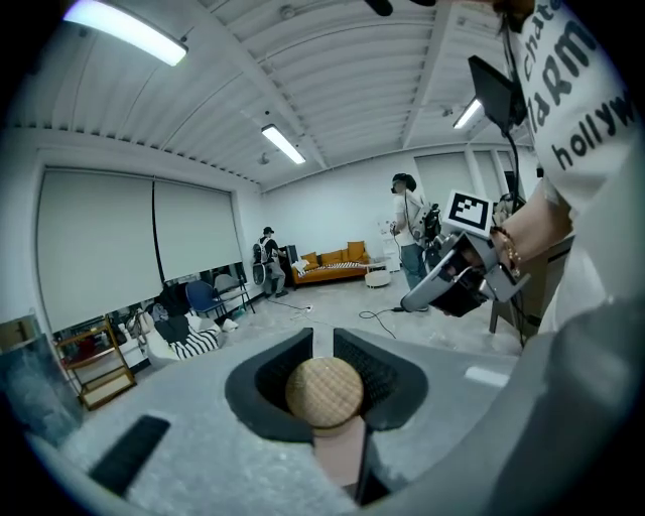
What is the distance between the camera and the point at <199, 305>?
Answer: 1.86 meters
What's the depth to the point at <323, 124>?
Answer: 2.12 meters
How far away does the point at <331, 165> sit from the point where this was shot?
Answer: 3.39 meters
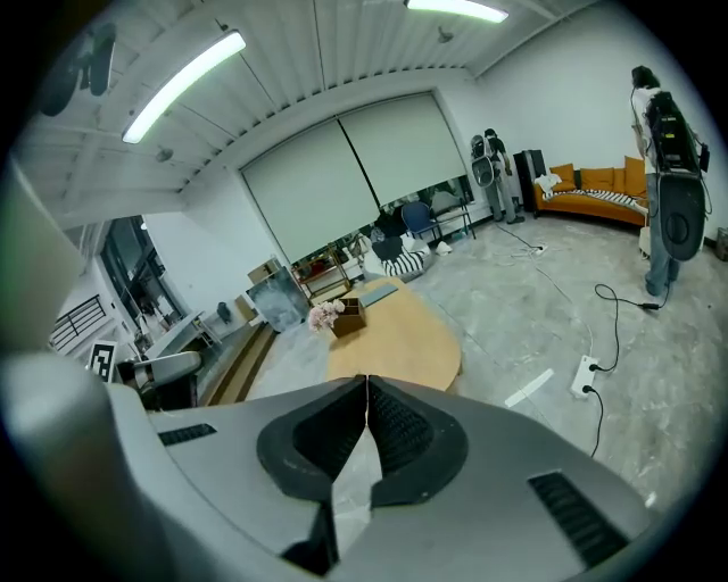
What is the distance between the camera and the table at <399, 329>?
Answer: 0.71 meters
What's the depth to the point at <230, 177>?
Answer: 1.93 meters
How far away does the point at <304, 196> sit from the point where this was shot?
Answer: 2.40 meters
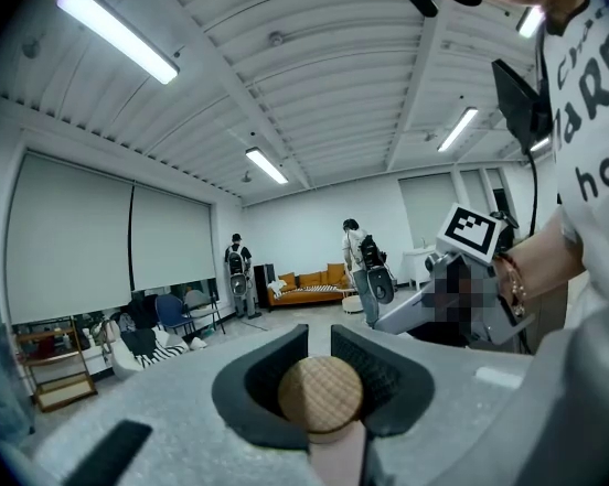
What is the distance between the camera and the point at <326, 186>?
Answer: 3.98 meters
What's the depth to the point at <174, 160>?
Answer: 2.28 meters
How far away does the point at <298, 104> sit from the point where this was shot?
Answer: 1.73 meters
